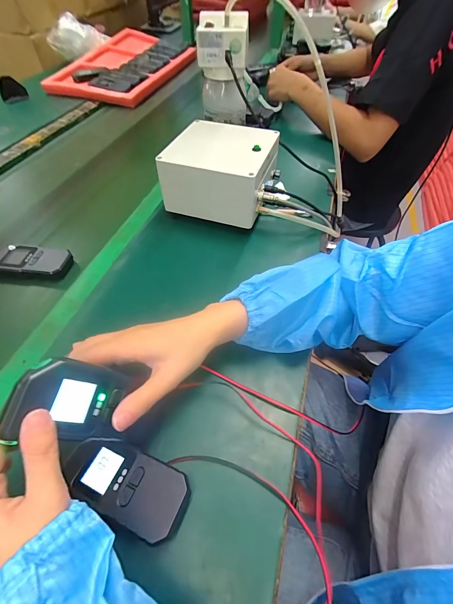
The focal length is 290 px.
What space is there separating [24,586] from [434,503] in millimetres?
308

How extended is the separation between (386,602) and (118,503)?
237 millimetres

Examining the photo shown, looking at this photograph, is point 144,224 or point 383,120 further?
point 383,120

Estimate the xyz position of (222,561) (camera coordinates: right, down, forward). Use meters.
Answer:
(-0.003, 0.216, 0.243)

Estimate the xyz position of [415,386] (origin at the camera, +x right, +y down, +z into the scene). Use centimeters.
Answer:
(19.6, 8.8, 30.2)

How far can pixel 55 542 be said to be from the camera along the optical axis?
6.99 inches

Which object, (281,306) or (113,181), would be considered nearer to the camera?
(281,306)

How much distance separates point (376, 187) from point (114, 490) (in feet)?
3.095

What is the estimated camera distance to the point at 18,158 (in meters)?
0.653

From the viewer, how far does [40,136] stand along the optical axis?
71.1 cm

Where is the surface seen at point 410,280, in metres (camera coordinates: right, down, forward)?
(0.184, -0.021, 0.291)

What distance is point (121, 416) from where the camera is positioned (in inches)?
9.50

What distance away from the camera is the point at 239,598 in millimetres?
230

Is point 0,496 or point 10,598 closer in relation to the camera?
point 10,598

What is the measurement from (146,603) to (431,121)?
1008mm

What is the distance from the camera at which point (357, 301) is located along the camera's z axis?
1.101 feet

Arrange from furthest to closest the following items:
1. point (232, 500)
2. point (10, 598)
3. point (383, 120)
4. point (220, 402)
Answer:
1. point (383, 120)
2. point (220, 402)
3. point (232, 500)
4. point (10, 598)

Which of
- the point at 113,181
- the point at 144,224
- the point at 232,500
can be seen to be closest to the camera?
the point at 232,500

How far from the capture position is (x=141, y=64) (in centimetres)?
96.9

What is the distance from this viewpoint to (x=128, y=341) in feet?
0.893

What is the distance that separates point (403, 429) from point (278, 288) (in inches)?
7.91

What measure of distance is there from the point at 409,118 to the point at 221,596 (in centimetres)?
88.8

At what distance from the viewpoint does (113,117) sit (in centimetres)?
82.9
